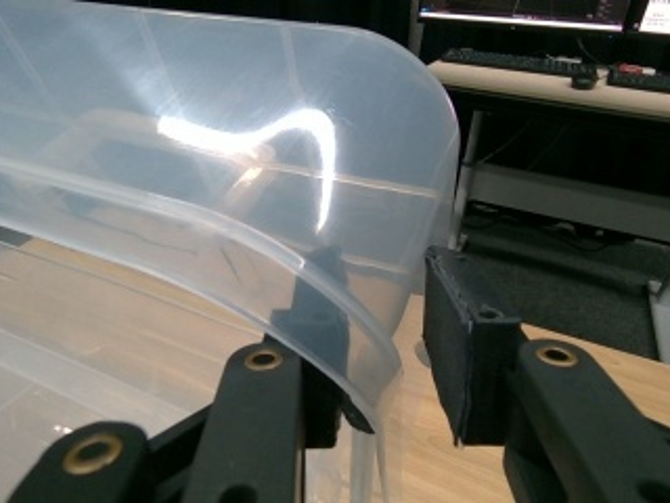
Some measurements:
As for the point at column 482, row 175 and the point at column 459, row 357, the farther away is the point at column 482, row 175.
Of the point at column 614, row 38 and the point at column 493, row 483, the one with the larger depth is the point at column 614, row 38.
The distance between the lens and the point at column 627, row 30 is 1.27 meters.
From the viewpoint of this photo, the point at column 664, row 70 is 1.35 meters away.
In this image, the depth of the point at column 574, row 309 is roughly 1.55 meters.
